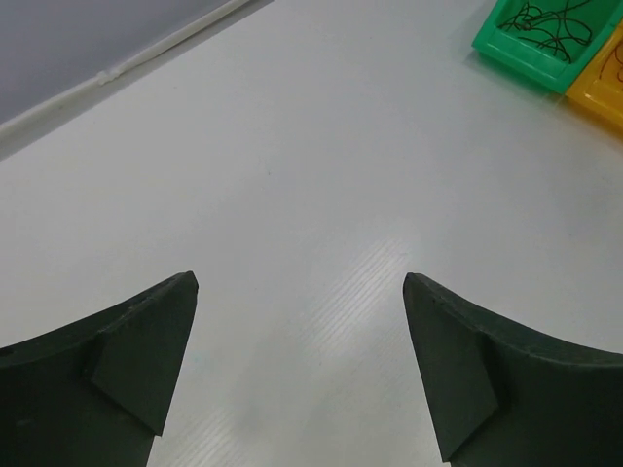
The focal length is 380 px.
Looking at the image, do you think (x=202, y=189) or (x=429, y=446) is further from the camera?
(x=202, y=189)

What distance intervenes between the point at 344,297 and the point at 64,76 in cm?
38.4

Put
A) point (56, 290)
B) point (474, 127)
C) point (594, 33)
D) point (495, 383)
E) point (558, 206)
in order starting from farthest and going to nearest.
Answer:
1. point (594, 33)
2. point (474, 127)
3. point (558, 206)
4. point (56, 290)
5. point (495, 383)

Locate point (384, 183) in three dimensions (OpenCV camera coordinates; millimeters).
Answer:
(73, -57, 392)

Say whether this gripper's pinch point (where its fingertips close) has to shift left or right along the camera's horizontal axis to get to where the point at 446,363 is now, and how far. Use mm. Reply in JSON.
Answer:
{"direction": "right", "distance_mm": 43}

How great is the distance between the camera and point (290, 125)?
0.416 m

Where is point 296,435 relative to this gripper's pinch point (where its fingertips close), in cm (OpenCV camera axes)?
(-0.8, 13.4, 13.9)

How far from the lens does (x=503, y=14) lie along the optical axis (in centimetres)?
44.4

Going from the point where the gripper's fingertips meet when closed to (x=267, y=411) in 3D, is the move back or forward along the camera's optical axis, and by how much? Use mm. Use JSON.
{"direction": "forward", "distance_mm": 145}

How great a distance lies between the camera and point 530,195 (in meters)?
0.399

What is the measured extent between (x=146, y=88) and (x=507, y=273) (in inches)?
16.90

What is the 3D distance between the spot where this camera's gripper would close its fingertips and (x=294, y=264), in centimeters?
19.9

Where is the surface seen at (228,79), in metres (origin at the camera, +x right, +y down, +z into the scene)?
(-0.100, -0.185, 0.439)

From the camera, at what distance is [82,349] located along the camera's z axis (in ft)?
0.259

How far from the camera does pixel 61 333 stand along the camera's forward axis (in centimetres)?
8.9

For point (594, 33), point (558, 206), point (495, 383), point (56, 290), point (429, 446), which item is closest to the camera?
point (495, 383)

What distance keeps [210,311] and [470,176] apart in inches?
11.65

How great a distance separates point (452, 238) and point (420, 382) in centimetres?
14.0

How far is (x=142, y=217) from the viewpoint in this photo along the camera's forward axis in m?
0.357

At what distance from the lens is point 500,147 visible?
16.66 inches

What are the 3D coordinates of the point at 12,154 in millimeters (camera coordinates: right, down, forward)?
(-304, -85, 380)

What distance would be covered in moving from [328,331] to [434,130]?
256 millimetres

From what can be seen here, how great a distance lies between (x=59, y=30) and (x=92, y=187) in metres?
0.165

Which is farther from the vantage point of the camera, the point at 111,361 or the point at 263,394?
the point at 263,394

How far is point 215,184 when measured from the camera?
1.241 feet

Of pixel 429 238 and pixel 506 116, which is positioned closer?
pixel 429 238

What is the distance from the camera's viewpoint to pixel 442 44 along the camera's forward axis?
0.489m
